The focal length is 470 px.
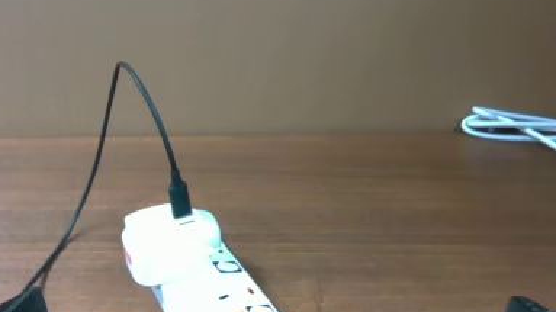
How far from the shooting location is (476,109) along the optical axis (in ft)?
2.130

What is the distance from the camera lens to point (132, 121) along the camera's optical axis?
24.83 inches

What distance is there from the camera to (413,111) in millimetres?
650

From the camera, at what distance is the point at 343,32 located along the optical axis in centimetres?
59.5

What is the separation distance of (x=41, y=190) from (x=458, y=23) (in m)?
0.535

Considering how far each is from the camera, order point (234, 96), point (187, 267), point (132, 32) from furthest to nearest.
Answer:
1. point (234, 96)
2. point (132, 32)
3. point (187, 267)

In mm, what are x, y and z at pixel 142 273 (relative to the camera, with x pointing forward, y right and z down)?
(333, -95, 83)

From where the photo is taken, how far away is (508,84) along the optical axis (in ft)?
2.105

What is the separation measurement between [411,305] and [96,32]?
47.2 cm

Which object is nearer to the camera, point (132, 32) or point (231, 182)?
point (231, 182)

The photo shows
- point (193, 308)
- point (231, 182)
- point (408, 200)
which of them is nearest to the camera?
point (193, 308)

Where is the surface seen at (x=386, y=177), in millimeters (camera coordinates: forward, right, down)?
(538, 124, 25)

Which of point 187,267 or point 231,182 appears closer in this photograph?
point 187,267

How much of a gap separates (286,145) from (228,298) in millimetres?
306

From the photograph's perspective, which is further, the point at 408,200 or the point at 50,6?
the point at 50,6

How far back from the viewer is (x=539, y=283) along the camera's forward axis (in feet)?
1.260

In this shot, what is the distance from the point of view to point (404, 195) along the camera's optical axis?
19.90 inches

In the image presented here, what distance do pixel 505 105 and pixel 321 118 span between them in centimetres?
25.9

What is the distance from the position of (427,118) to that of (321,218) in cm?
27.9

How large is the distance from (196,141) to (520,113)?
44.9 cm

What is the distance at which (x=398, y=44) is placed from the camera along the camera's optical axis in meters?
0.607

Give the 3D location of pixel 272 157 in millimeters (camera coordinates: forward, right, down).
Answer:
(580, -7, 2)

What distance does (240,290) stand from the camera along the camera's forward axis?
0.339 metres
